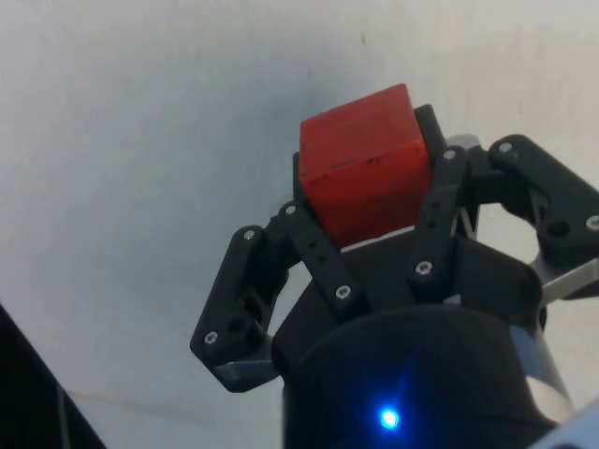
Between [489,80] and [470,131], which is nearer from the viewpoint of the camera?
[489,80]

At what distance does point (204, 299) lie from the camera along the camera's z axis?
47.7cm

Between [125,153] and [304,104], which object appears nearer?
[304,104]

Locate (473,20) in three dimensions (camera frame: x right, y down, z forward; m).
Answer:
(0.094, -0.117, 0.314)

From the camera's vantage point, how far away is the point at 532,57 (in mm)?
327

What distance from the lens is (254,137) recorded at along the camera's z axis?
370 mm

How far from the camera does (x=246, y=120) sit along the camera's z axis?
1.185 ft

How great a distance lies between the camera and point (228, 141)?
37.2 centimetres

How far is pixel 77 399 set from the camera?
0.586 metres

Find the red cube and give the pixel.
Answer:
(366, 169)

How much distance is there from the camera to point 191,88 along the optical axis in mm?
349

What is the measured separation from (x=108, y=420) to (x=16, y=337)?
0.144 meters

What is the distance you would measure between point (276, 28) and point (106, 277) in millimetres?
253

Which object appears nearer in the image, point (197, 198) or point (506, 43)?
point (506, 43)

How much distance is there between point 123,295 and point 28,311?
0.091 meters

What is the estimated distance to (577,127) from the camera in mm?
356

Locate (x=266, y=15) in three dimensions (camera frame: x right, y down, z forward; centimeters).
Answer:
(-1.9, -12.1, 31.7)

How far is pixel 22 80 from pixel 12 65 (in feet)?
0.035
